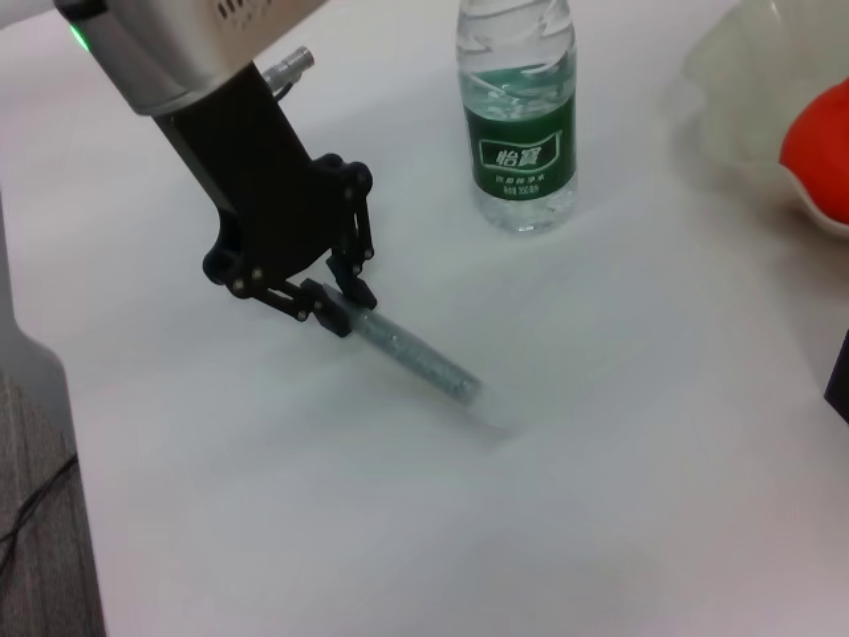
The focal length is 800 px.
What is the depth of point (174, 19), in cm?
25.4
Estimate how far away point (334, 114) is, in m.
0.569
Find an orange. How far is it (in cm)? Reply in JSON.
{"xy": [821, 151], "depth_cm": 40.5}
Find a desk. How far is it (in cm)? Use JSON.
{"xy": [597, 504], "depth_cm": 35.3}
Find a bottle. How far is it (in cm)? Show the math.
Location: (520, 112)
Edges: (466, 117), (575, 117)
Size in pixels = 575 - 466 = 109 px
True size ≈ 5.6 cm
Depth = focal length · true size / size in pixels = 800 · 5.6 / 109 = 41.1 cm
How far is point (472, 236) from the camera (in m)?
0.471
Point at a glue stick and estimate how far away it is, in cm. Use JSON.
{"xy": [422, 360], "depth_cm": 39.1}
